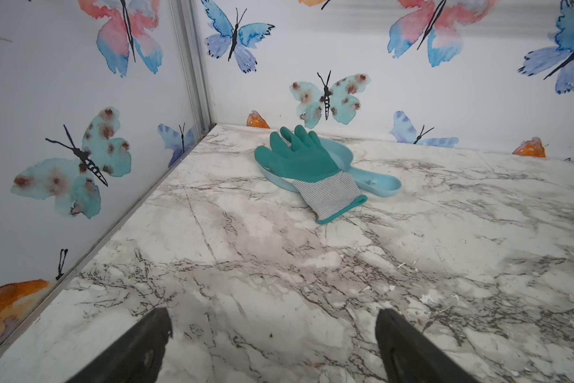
What distance separates the light blue scoop from the camera? About 266mm.
What distance separates the teal glove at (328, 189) from the camera? About 267mm.
In order to align with the teal glove, should the arm translate left or right? Right.
How far must the arm move sideways so the gripper is aligned with the light blue scoop? 141mm to the right.
